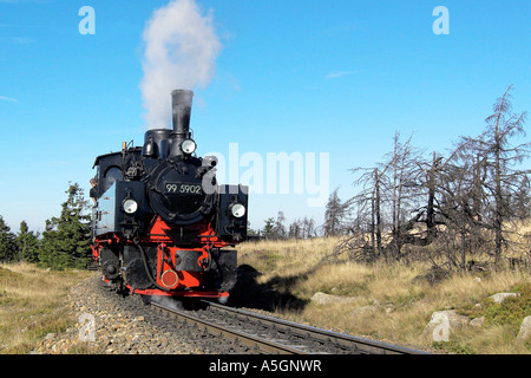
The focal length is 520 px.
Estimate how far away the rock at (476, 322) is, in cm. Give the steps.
Edges: (468, 324), (484, 321)
Actual span ~ 25.5 cm
Apparent span = sqrt((484 - 468)**2 + (324 - 321)**2) = 16 px
Distance = focal length * actual span / apparent span = 520 * 25.5 / 16 = 828.8 cm
